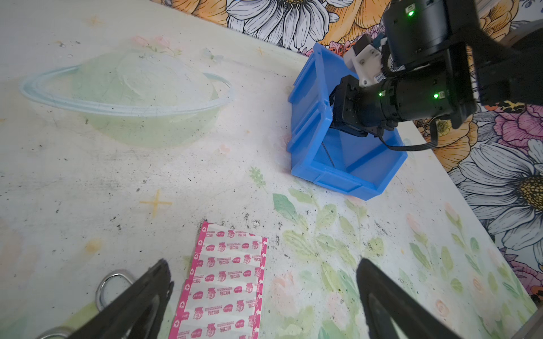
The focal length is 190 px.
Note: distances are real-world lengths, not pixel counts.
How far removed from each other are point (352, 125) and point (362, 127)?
19 millimetres

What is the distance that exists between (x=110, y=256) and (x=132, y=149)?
0.400 ft

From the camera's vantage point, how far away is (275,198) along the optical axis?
0.299 metres

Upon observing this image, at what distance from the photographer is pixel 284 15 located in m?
0.523

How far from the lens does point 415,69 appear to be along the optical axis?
220 mm

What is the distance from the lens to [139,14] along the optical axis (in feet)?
1.264

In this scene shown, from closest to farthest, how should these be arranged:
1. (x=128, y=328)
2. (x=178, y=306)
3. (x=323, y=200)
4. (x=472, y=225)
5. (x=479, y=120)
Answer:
(x=128, y=328)
(x=178, y=306)
(x=323, y=200)
(x=472, y=225)
(x=479, y=120)

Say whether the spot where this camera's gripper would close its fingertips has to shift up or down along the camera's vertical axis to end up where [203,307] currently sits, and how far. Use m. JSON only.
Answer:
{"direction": "down", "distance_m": 0.089}

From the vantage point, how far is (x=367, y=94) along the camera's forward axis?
0.904 feet

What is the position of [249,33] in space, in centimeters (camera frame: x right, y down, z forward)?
(-4.7, -35.1, 54.9)

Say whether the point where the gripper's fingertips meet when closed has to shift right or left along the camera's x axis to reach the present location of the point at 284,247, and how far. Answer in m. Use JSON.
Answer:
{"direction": "right", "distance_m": 0.027}

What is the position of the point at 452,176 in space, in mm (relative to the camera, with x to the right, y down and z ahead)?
(622, 39, 633)

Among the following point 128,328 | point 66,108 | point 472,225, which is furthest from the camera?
point 472,225

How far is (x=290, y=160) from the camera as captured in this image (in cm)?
35.4

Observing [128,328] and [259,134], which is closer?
[128,328]

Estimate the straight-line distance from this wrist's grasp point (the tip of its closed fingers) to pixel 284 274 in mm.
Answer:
177

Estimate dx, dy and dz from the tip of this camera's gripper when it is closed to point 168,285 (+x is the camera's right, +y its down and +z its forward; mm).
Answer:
(-46, 4, -2)

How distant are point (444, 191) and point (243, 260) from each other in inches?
23.66

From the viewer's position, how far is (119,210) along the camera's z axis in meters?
0.211

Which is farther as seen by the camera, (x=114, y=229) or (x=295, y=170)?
(x=295, y=170)

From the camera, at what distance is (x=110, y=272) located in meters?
0.183

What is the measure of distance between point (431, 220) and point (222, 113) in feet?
1.674

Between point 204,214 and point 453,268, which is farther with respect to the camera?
point 453,268

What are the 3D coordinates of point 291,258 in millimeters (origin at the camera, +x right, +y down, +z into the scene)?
(35, 121, 262)

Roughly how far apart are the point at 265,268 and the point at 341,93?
0.843 ft

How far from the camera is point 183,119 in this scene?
11.95 inches

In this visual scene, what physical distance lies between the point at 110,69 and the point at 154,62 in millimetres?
68
